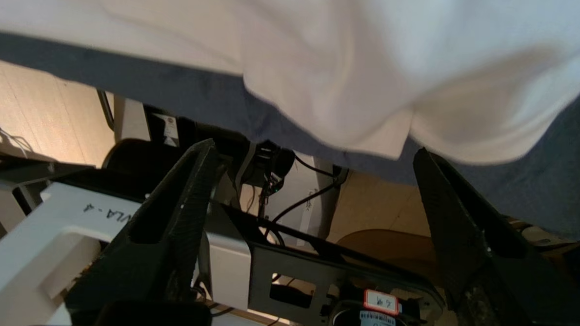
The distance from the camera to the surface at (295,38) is 16.1 centimeters.
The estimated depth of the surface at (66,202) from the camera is 39.1 centimeters.
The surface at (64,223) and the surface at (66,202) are 3.2 centimeters apart.
